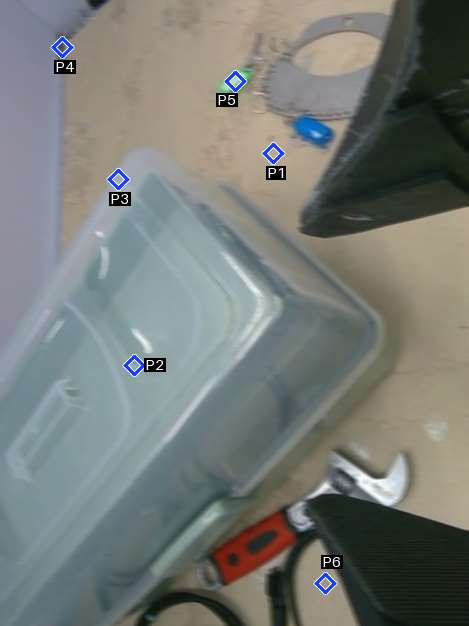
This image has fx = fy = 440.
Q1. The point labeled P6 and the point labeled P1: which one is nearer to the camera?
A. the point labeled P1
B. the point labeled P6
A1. B

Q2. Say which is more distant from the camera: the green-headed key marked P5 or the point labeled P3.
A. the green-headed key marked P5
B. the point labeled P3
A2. A

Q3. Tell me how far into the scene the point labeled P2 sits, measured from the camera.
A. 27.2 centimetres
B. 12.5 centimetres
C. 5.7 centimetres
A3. A

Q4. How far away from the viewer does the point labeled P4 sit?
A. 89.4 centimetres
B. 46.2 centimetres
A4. A

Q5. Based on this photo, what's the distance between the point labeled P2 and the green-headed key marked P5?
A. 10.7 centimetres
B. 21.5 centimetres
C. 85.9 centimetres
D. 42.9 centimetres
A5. D

